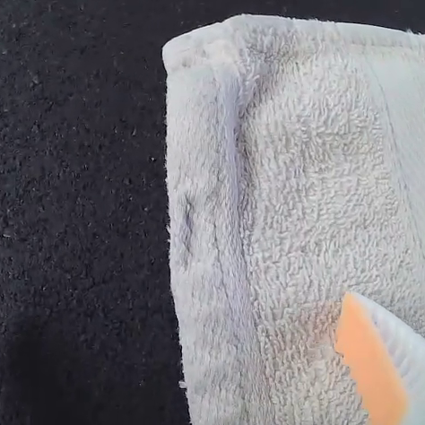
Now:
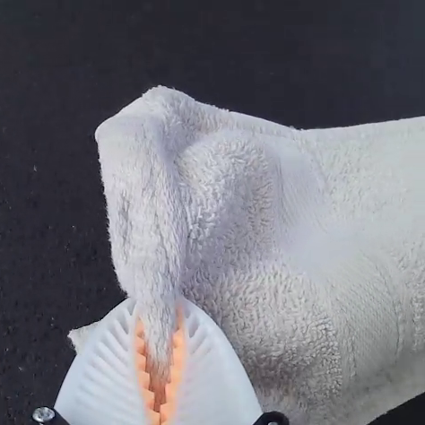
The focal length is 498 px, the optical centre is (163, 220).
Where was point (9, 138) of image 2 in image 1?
out of view
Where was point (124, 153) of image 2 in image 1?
moved
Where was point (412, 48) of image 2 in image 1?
out of view
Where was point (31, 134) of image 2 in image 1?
out of view
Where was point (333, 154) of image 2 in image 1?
out of view
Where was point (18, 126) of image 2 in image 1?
out of view
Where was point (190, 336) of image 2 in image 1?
out of view
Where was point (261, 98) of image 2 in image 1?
out of view
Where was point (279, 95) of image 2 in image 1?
out of view
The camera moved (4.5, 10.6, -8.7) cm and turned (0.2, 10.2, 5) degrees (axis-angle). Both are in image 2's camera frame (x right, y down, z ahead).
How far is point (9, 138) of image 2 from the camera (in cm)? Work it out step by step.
In image 1: out of view, so can't triangulate
Estimated depth ≈ 18.3 cm
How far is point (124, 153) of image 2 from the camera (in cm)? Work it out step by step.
In image 1: it moved, so can't triangulate
Estimated depth ≈ 12.9 cm
